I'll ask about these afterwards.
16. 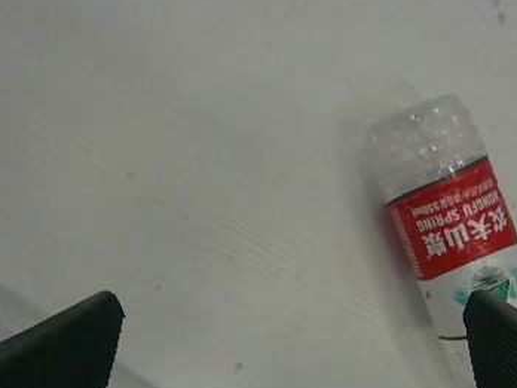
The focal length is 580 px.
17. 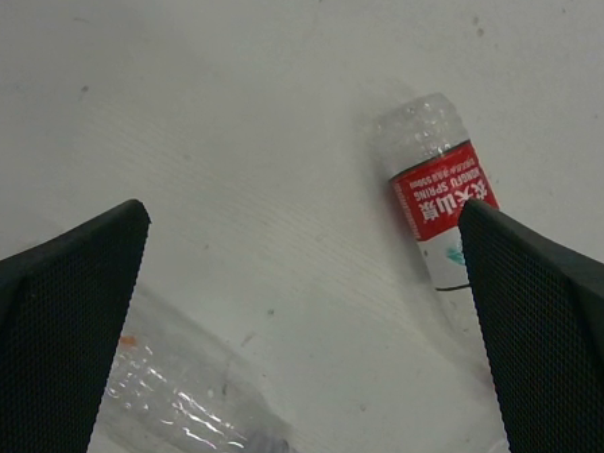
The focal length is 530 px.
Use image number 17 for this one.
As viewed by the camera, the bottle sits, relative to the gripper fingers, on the right.
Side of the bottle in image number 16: right.
